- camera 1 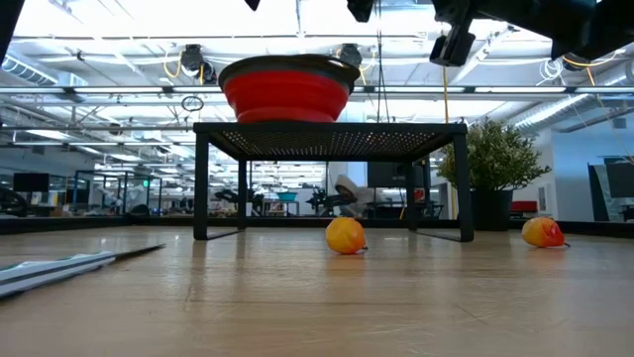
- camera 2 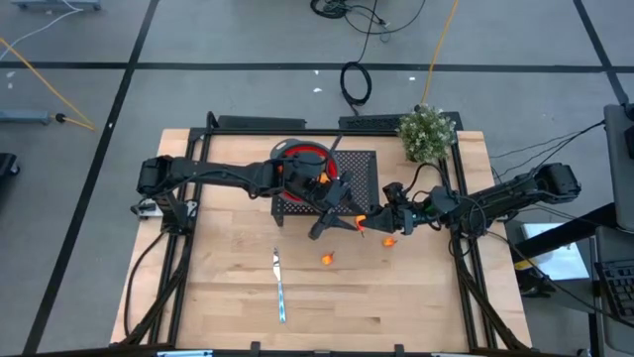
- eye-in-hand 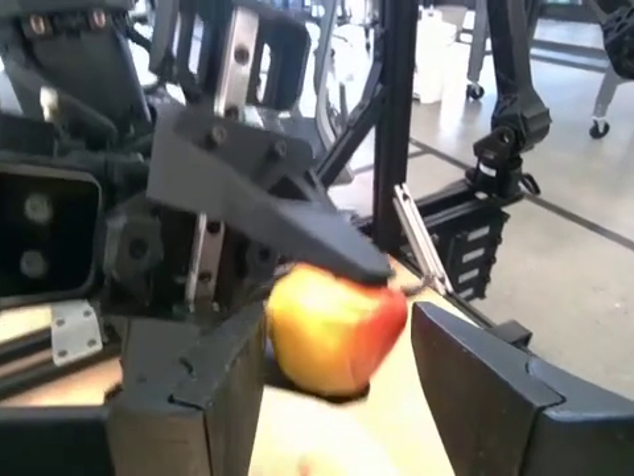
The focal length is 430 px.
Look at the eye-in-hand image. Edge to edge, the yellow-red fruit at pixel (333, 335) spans 3 cm.
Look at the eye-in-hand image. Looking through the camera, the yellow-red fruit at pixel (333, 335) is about 9 cm away.
